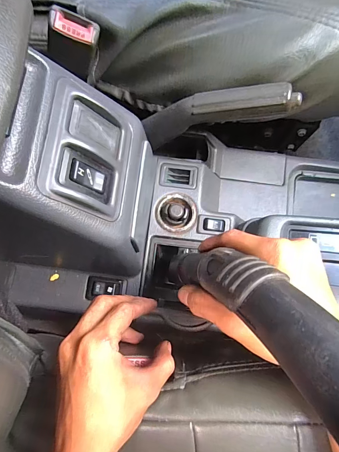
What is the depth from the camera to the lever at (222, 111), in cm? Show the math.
Opposite edges: (146, 134), (301, 94)
Actual span parallel to the image plane ≈ 16.9 cm
Apparent span = √((301 − 146)² + (134 − 94)²) = 160 px
Focal length ≈ 300 px
Depth = focal length × actual span / apparent span = 300 × 16.9 / 160 = 31.7 cm
